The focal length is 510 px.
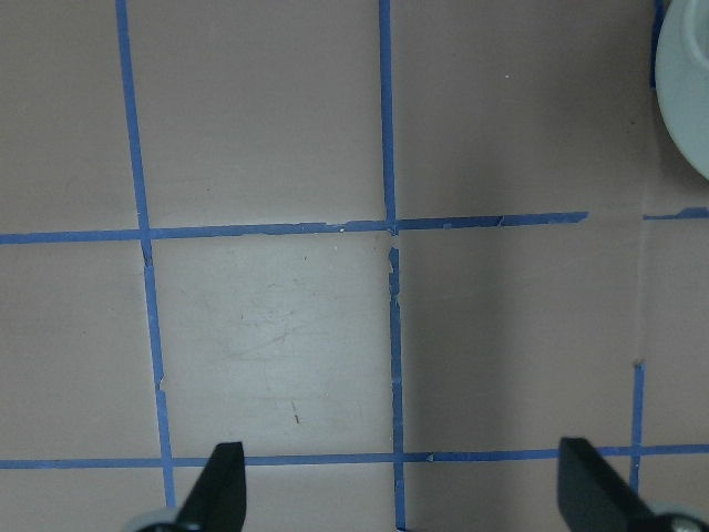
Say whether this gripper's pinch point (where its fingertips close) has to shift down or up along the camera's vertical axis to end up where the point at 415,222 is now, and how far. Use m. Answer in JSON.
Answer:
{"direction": "up", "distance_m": 0.099}

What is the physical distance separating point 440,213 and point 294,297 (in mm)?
163

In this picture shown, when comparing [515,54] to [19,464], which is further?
[19,464]

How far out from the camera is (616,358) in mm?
505

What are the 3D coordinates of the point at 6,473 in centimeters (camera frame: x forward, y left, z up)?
(54.1, 37.6, -22.2)

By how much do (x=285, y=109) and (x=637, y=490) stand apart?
52.1 centimetres

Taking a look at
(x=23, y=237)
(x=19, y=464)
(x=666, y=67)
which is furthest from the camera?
(x=19, y=464)

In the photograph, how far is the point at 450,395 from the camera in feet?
1.69

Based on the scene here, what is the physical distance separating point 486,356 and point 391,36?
316 millimetres

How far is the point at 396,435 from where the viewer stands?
523mm

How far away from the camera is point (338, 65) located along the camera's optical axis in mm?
468

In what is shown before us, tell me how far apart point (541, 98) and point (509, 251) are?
14.3cm

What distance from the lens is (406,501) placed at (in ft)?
1.75

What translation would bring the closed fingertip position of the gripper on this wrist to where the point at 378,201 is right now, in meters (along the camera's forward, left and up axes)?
(0.326, -0.006, 0.119)

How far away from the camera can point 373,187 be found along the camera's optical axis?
485 millimetres

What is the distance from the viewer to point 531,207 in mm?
484

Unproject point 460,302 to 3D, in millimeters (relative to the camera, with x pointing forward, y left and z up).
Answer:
(500, -98, -36)

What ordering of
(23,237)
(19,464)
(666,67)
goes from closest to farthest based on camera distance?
(666,67) < (23,237) < (19,464)

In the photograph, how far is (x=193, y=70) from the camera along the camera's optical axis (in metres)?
0.47

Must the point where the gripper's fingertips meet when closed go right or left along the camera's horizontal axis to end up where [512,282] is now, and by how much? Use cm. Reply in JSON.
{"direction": "right", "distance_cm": 13.6}

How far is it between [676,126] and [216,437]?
52.5 cm

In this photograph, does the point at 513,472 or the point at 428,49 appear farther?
the point at 513,472

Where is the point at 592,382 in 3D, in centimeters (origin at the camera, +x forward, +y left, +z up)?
(51.0, -23.2, -11.7)

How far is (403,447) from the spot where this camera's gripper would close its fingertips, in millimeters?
388

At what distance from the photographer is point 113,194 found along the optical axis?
0.49 metres

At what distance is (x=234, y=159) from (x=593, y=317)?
1.239 ft

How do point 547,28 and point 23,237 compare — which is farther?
point 23,237
